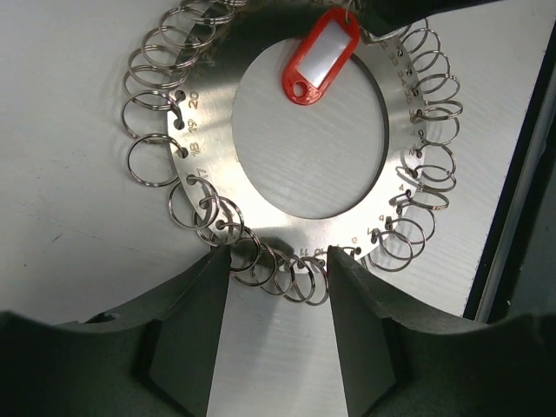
| gripper tip distance to the red-tagged key | 4 inches |
